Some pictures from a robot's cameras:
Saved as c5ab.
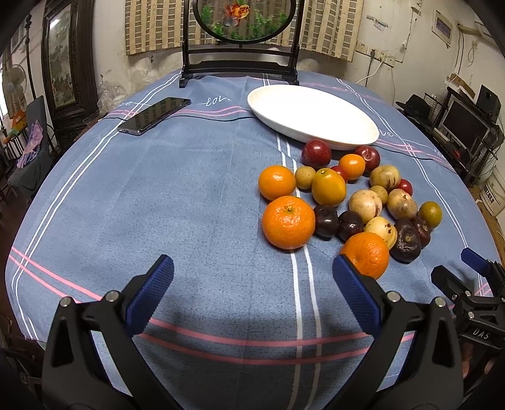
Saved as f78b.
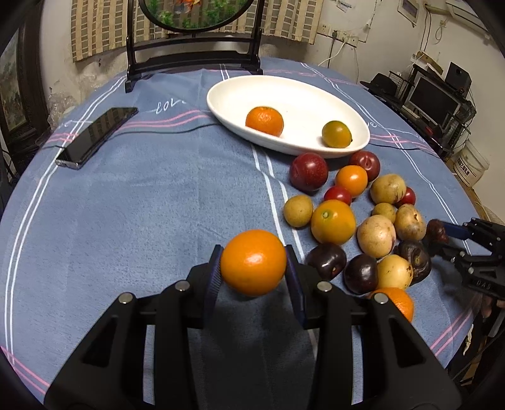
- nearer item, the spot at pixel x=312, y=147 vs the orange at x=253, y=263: The orange at x=253, y=263
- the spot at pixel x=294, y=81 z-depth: 33.8 centimeters
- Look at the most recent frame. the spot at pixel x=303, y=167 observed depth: 17.1 centimeters
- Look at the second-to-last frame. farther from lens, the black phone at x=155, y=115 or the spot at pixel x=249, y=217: The black phone at x=155, y=115
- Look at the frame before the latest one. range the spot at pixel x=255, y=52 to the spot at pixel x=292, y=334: 64.7 centimeters
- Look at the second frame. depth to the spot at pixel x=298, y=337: 10.3 centimeters
